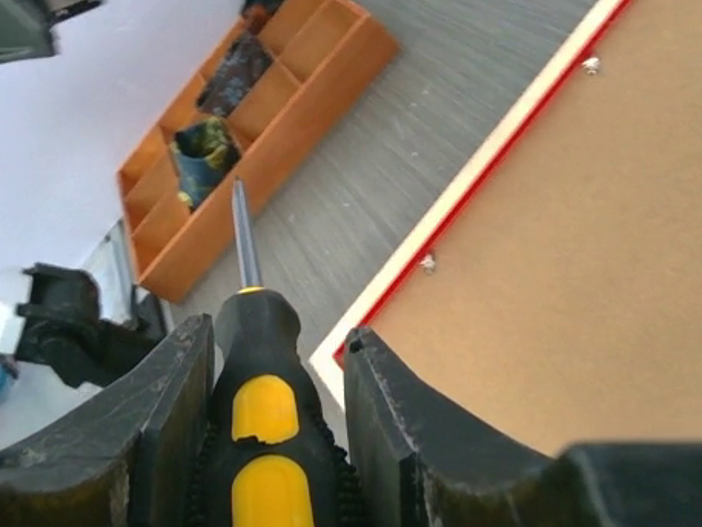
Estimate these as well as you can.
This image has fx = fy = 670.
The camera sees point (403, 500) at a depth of 8.2 centimeters.
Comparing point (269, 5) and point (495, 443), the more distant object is point (269, 5).
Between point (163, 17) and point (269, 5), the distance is 13.6 centimeters.
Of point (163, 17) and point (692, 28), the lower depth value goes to point (692, 28).
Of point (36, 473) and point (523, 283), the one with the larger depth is point (523, 283).
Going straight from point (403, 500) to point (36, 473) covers 4.2 centimeters.
